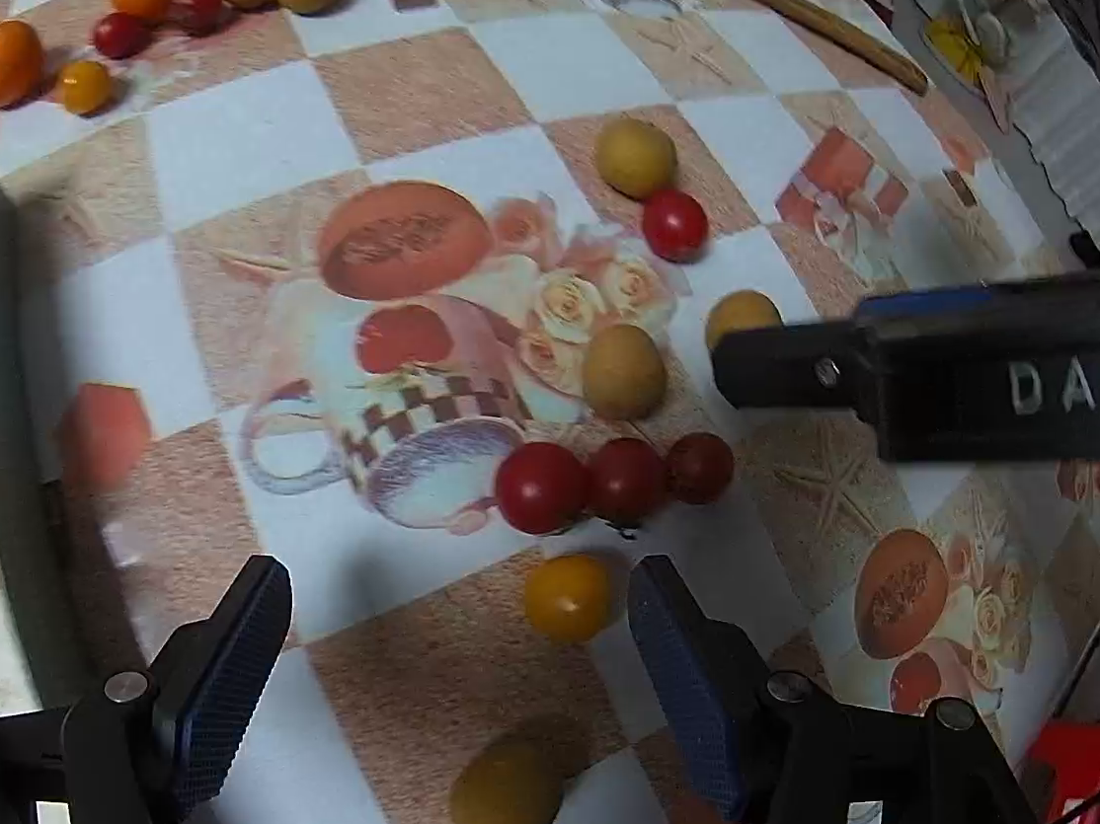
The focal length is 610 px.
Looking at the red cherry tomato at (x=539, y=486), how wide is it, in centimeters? Looks like 2.2 cm.
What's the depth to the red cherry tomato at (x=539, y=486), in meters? Its depth is about 0.140 m.
